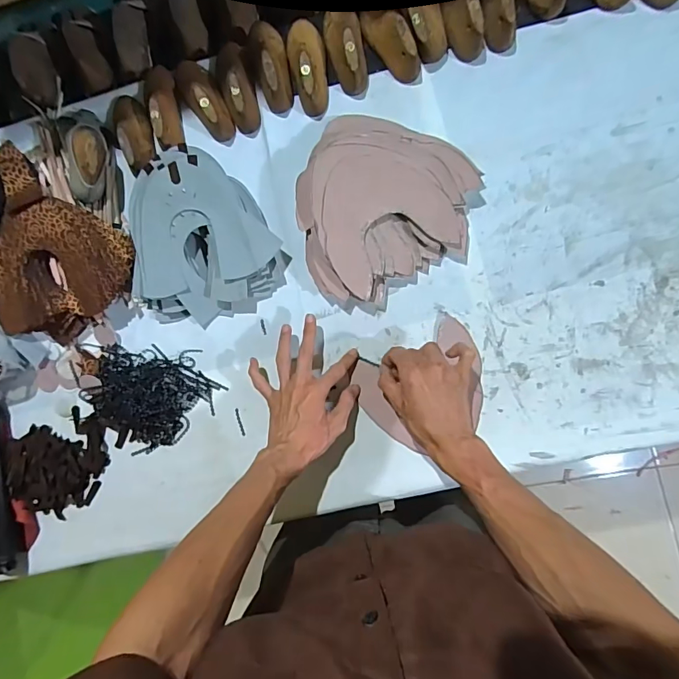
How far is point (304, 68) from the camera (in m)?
0.597
